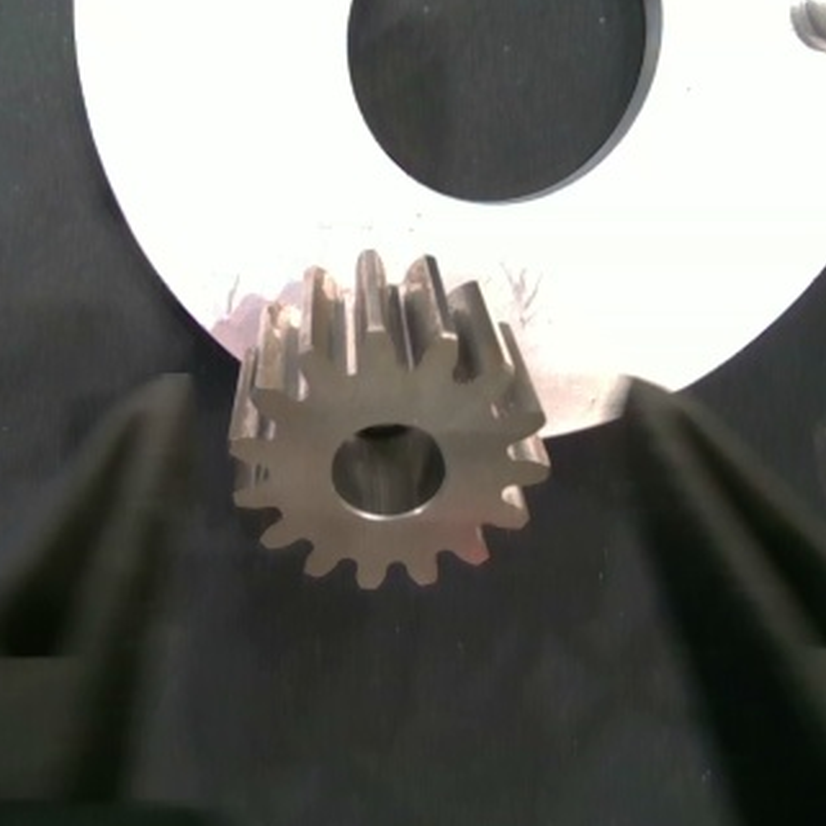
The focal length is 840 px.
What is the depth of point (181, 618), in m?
0.18
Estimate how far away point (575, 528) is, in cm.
17.1
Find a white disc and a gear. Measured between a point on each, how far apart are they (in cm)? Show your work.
White disc: at (639, 268), depth ~ 14.5 cm
Gear: at (389, 415), depth ~ 10.7 cm
Gap in the image plane ~ 5.4 cm
Depth gap = 14.5 - 10.7 = 3.8 cm
Total distance = sqrt(gap in the image plane**2 + depth gap**2) = sqrt(5.4**2 + 3.8**2) = 6.6 cm
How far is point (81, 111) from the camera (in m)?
0.14
